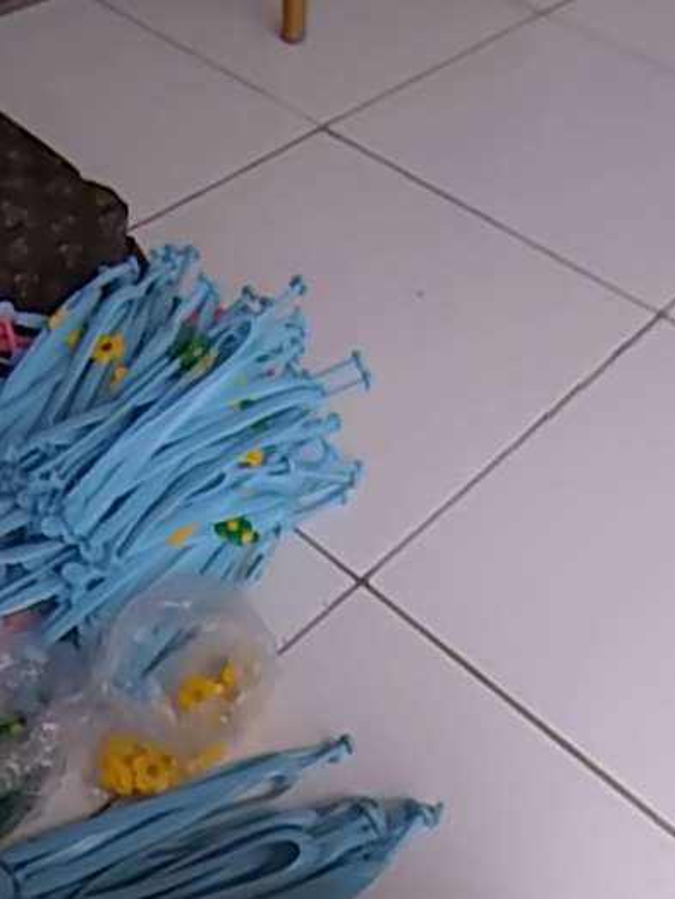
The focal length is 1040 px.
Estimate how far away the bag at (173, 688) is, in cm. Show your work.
Opposite edges: (178, 577), (178, 784)
Real size: about 12.0 cm
Size in the image = 784 - 577 = 207 px
Depth = focal length * real size / size in the image = 1040 * 12.0 / 207 = 60.3 cm
